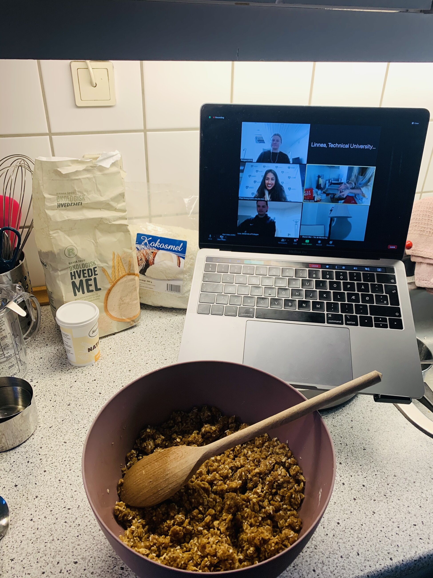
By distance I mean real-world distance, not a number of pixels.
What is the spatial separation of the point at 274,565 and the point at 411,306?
1.93ft

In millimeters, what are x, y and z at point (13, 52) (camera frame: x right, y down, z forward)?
(-169, -197, 333)

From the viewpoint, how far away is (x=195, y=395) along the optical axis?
1.82 ft

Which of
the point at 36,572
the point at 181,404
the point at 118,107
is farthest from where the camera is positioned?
the point at 118,107

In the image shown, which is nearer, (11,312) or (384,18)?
(384,18)

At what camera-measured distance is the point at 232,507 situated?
1.47 ft

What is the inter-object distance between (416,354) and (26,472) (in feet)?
1.99

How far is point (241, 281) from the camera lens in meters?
0.75

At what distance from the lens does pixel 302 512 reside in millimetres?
435

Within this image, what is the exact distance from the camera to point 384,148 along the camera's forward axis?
0.70 metres

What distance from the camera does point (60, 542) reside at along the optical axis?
464mm

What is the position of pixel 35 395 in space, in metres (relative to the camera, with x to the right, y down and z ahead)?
(-0.30, 0.18, 0.67)

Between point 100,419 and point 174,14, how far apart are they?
0.41 m

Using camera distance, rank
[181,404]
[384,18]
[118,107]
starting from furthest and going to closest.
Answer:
[118,107], [181,404], [384,18]

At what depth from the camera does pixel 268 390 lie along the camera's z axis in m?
0.52

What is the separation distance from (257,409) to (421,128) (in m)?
0.54

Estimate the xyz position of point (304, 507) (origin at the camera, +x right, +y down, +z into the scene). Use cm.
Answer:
(10, 24, 44)

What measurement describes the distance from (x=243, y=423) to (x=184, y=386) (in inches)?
3.8

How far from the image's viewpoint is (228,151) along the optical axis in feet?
2.36

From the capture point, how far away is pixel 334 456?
1.34 ft

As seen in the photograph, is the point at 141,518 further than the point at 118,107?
No

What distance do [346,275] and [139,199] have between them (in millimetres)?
498

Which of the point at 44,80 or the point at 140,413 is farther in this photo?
the point at 44,80
